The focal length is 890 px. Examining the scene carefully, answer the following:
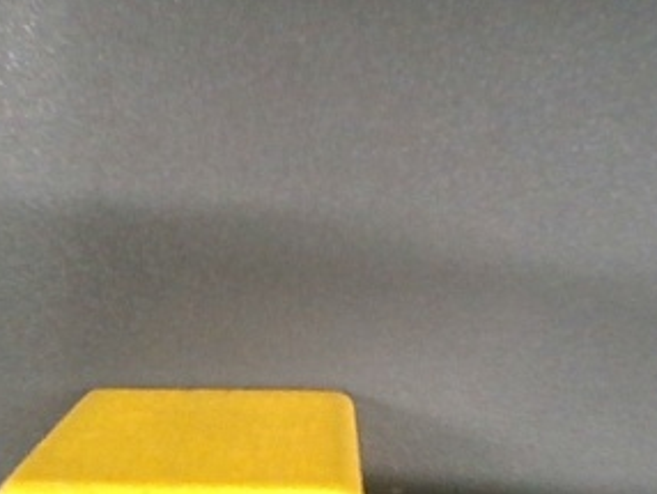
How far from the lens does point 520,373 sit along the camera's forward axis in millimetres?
166

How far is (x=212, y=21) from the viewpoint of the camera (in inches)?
6.21

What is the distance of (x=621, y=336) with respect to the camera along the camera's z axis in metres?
0.166

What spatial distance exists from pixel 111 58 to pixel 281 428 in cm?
7.2

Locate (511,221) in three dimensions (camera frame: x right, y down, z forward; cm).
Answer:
(3.3, -0.5, 16.3)

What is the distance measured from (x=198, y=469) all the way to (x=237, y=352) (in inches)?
1.81

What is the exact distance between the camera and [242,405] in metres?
0.152

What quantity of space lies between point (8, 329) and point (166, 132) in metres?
0.047

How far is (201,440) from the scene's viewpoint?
13.2 centimetres

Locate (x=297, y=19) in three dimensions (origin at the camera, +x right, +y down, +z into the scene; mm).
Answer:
(-6, -40, 158)

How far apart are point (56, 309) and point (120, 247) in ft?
0.055

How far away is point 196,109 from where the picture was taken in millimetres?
159

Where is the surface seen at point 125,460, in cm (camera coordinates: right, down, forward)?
(-2.8, 3.0, 12.1)

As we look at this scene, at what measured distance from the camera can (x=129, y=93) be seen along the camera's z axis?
15.9cm

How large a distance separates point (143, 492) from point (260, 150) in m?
0.070

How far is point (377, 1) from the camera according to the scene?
0.158 m

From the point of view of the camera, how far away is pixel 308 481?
11.7cm
